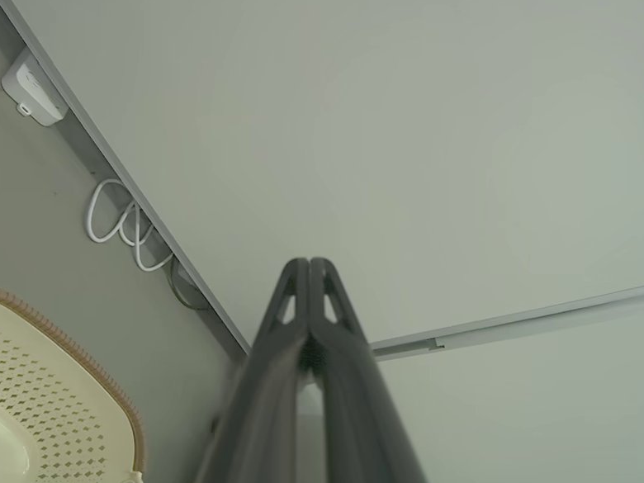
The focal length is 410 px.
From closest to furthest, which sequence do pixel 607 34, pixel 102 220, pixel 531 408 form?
pixel 607 34, pixel 102 220, pixel 531 408

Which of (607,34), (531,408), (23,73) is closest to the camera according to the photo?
(607,34)

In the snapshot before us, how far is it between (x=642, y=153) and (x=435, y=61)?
36.7 cm

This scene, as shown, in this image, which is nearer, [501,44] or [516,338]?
[501,44]

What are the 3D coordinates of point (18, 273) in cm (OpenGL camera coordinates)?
(-41.3, -4.4, -53.6)

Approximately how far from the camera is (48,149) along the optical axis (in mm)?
637

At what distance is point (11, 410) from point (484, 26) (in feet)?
2.475

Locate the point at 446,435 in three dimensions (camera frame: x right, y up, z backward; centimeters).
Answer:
(33.5, -52.5, -108.9)

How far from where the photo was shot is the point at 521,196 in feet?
2.225

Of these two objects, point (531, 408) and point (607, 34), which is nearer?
point (607, 34)

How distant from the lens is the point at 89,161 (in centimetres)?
71.8

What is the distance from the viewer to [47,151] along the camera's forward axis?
633 mm

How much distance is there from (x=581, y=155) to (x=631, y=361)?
547 millimetres

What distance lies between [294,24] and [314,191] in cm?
25.6

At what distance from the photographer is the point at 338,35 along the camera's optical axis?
0.548m

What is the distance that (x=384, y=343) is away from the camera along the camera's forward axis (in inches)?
35.82

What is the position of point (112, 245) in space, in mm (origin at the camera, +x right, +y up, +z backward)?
(-375, -7, -716)

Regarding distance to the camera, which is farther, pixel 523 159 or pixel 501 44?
pixel 523 159

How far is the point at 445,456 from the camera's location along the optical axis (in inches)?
45.18

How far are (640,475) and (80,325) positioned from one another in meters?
1.488

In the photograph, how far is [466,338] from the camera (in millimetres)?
896

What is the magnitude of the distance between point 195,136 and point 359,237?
330mm

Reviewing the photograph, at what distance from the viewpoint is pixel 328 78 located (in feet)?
1.908
